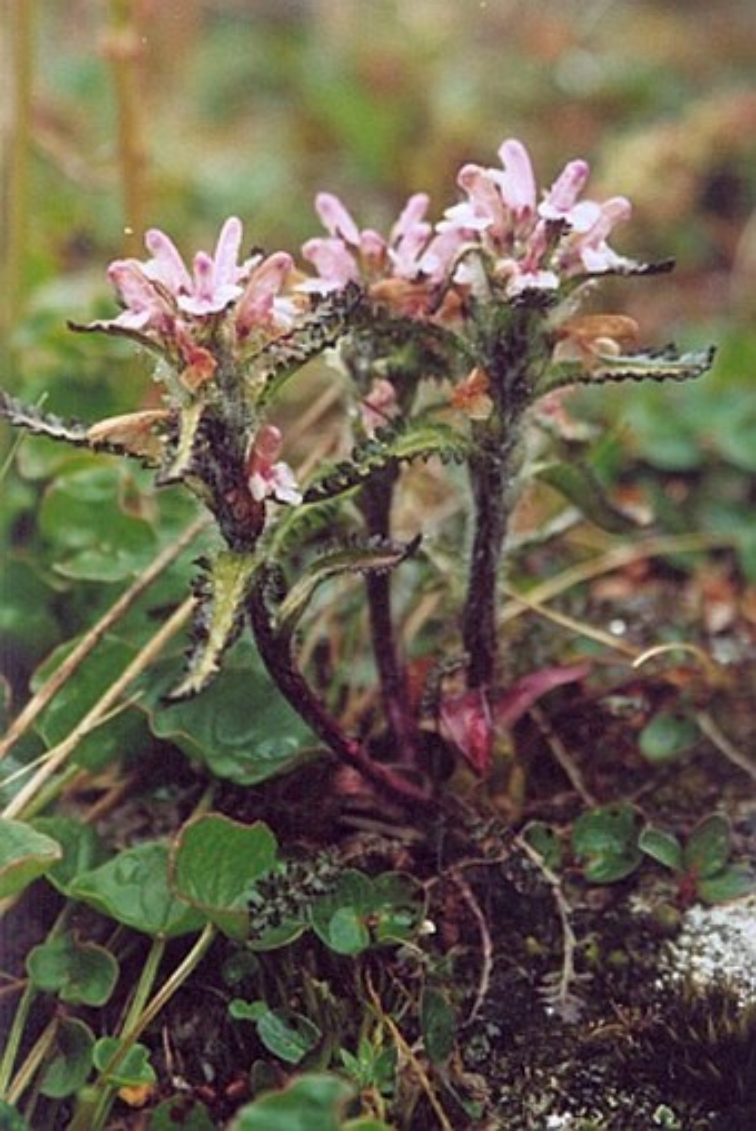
[request] For the log: distance between the hairy stem at (494,474) and the green leaf at (234,723) in centimetres? Return JSON.
[reply] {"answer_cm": 5.0}
[request] How long is the pink flower at (199,292) in centimetres? Return JSON.
[reply] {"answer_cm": 2.4}
[request] Estimate the hairy stem at (494,474)'s real width, not how big it looks in the image. Measure in centimetres. Return JSON.
[reply] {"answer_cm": 0.5}
[request] Looking at the picture, what's the actual width of the green leaf at (234,723) in centimetres? Return JSON.
[reply] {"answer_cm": 1.8}
